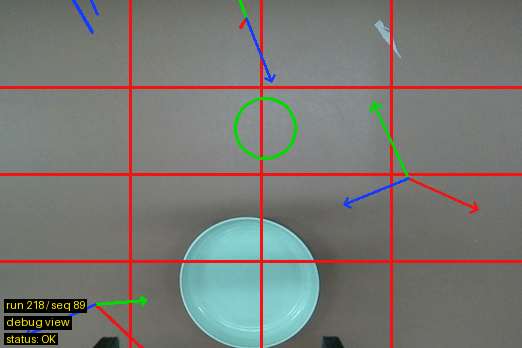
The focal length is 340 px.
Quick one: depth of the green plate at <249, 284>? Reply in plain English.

The z-distance from the camera to the green plate at <249, 284> is 50.1 centimetres.

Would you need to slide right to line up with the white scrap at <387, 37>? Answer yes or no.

Yes

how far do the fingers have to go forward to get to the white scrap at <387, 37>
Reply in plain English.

The approach depth from the fingertips to the white scrap at <387, 37> is about 29.3 centimetres.

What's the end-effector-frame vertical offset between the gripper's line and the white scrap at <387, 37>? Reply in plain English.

Aligning the fingers with the white scrap at <387, 37>, as seen in the wrist camera, takes a vertical move of 26.5 centimetres up.

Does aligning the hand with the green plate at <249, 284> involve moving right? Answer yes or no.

Yes

